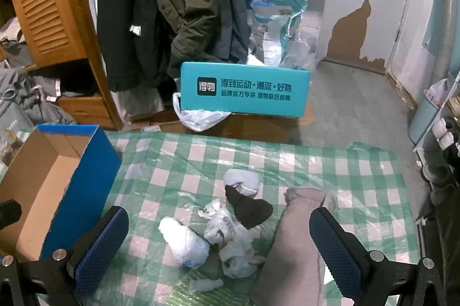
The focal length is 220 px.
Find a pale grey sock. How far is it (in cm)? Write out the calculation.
Location: (244, 181)
Edge pixels: (223, 177), (259, 185)
Apparent span = sqrt((259 - 223)^2 + (185 - 177)^2) = 37 px
Physical span ≈ 6.0 cm
Distance = focal length * physical span / apparent span = 220 * 6.0 / 37 = 35.7 cm
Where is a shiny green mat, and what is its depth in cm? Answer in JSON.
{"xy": [207, 305], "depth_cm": 24.6}
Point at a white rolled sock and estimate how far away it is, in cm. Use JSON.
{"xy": [186, 242], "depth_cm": 29.2}
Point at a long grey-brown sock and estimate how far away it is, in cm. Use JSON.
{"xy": [293, 258], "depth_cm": 27.4}
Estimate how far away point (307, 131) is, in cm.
97.8
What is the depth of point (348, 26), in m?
1.17
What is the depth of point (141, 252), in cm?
30.8
